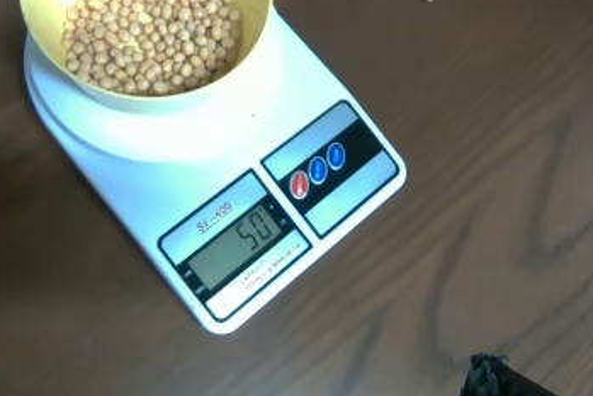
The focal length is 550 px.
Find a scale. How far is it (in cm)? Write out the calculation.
Location: (237, 181)
Edges: (107, 203), (303, 45)
Size in pixels = sqrt((303 - 107)^2 + (203 - 45)^2) = 252 px
Actual size ≈ 14.9 cm
Depth = focal length * actual size / size in pixels = 550 * 14.9 / 252 = 32.5 cm
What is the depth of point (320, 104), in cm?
32.2
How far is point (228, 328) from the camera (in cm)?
28.5
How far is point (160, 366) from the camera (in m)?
0.289
